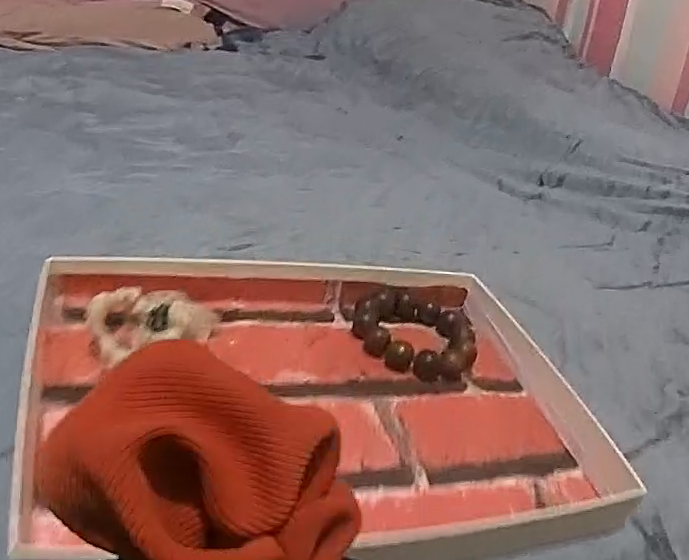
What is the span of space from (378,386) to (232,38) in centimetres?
142.4

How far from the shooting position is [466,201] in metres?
0.771

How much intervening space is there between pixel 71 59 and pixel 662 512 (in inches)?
47.97

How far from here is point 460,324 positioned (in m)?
0.465

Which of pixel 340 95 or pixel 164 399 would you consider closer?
pixel 164 399

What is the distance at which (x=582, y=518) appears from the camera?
29.9cm

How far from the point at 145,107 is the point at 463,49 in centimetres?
77.6

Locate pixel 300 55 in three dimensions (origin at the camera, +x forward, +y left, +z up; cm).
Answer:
(149.2, 9.3, 57.0)

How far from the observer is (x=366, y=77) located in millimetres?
1347

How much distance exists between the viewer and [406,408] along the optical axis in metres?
0.385

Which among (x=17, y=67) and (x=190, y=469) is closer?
(x=190, y=469)

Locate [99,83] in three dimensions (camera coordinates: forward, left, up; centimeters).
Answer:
(95.4, 40.0, 34.5)

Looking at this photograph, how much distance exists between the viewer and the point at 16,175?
57.5 centimetres

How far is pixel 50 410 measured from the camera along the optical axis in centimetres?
30.4

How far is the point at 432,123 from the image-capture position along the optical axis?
108.3 centimetres

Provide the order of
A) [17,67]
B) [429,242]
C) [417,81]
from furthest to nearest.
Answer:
[417,81]
[17,67]
[429,242]

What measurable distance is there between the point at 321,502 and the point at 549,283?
559 millimetres

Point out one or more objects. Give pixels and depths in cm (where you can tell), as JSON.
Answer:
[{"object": "beige scrunchie", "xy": [141, 320], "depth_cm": 37.1}, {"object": "orange knitted scrunchie", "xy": [216, 490], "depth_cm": 8.2}, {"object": "tray", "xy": [576, 515], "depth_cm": 29.4}, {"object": "brown bead bracelet", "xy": [416, 330]}]
